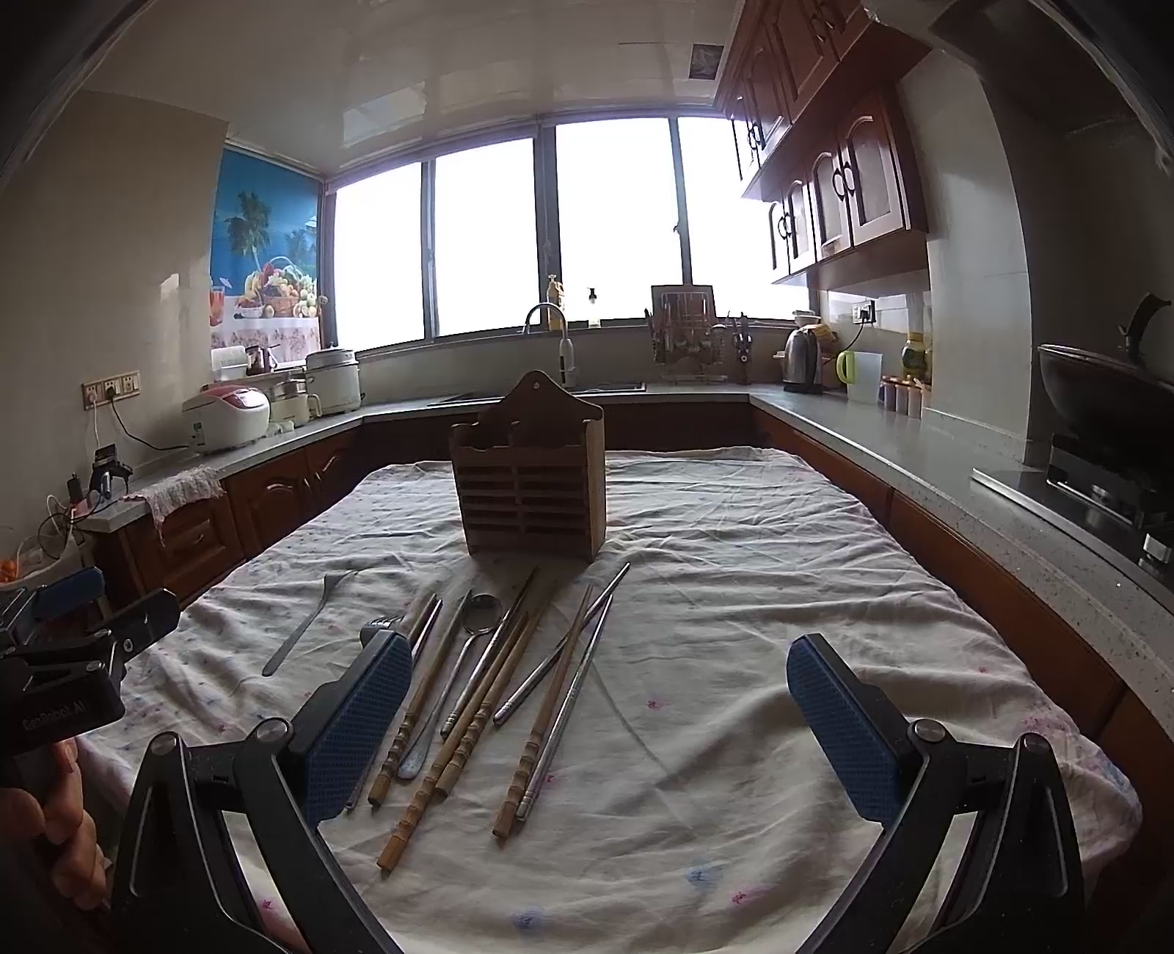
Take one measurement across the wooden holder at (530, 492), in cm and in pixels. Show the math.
Actual size ~ 19.1 cm
Edges: (526, 373), (528, 553)
Size in the image = sqrt((528 - 526)**2 + (553 - 373)**2) = 180 px
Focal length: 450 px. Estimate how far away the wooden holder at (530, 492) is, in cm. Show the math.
Distance from the camera = focal length * actual size / size in the image = 450 * 19.1 / 180 = 47.8 cm
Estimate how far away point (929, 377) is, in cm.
102.3
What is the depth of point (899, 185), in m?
0.655
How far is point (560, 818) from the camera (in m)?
0.178
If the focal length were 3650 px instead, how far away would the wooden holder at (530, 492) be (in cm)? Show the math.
Distance from the camera = focal length * actual size / size in the image = 3650 * 19.1 / 180 = 387.3 cm
